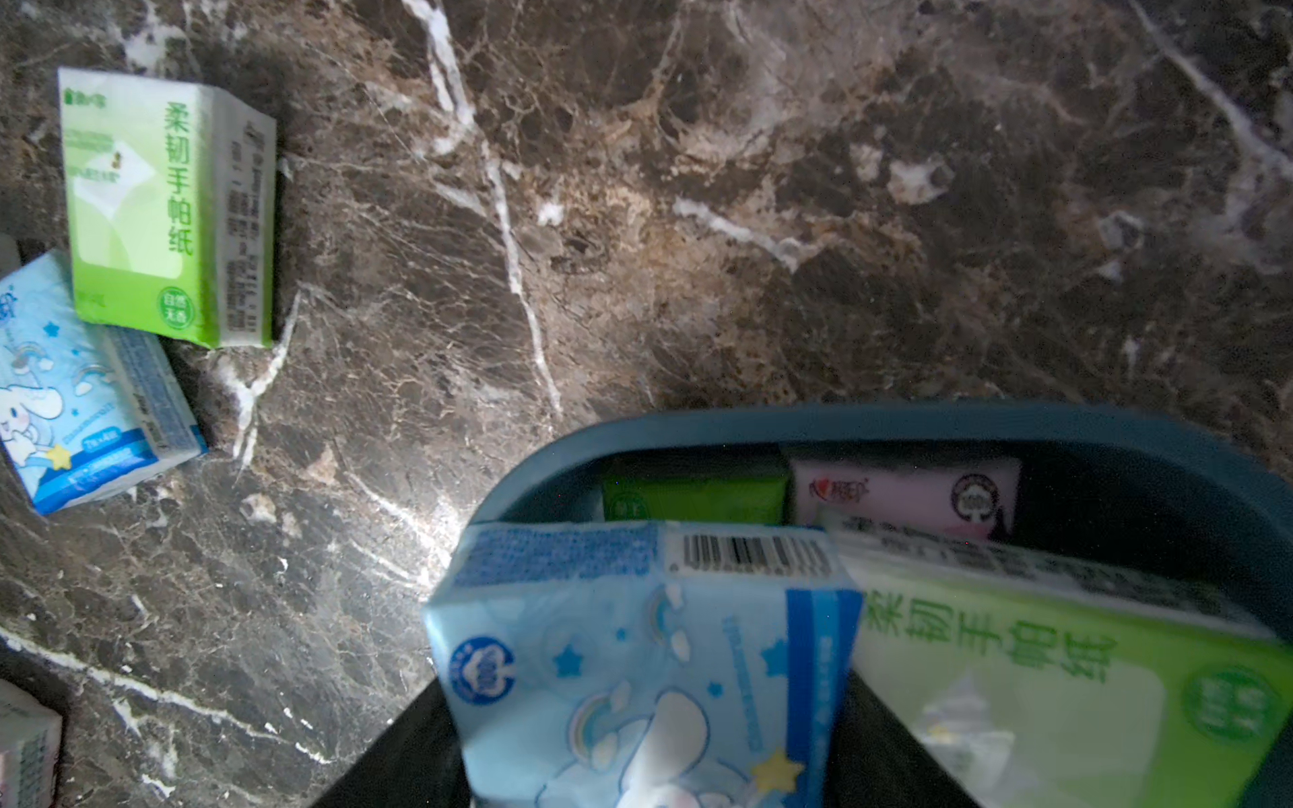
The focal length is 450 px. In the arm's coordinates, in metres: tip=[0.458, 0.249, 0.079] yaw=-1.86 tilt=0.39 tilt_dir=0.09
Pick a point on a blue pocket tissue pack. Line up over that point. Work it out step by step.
Blue pocket tissue pack: pixel (141, 433)
Spot straight below the gripper: (669, 550)
Error right in the picture ≈ -0.187 m
Error up in the picture ≈ 0.035 m
Picture right, in the arm's axes = (cos(yaw), sin(yaw)) = (cos(-1.86), sin(-1.86)) = (-0.285, -0.958)
Picture up, in the arm's axes = (-sin(yaw), cos(yaw)) = (0.958, -0.285)
Move = error right × picture right + error up × picture up = -0.187 × (-0.285, -0.958) + 0.035 × (0.958, -0.285) = (0.087, 0.169) m
New position = tip + move = (0.458, 0.249) + (0.087, 0.169) = (0.545, 0.418) m
Distance to move = √(0.087² + 0.169²) = 0.190 m
Lined up to begin with (within 0.02 m)? 0.190 ≥ 0.02, so no
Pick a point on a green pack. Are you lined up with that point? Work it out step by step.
Green pack: pixel (168, 149)
Spot straight below the gripper: (669, 550)
Error right in the picture ≈ -0.146 m
Error up in the picture ≈ 0.117 m
Picture right, in the arm's axes = (cos(yaw), sin(yaw)) = (cos(-1.86), sin(-1.86)) = (-0.285, -0.958)
Picture up, in the arm's axes = (-sin(yaw), cos(yaw)) = (0.958, -0.285)
Move = error right × picture right + error up × picture up = -0.146 × (-0.285, -0.958) + 0.117 × (0.958, -0.285) = (0.154, 0.107) m
New position = tip + move = (0.458, 0.249) + (0.154, 0.107) = (0.612, 0.356) m
Distance to move = √(0.154² + 0.107²) = 0.188 m
Lined up (within 0.02 m)? 0.188 ≥ 0.02, so no
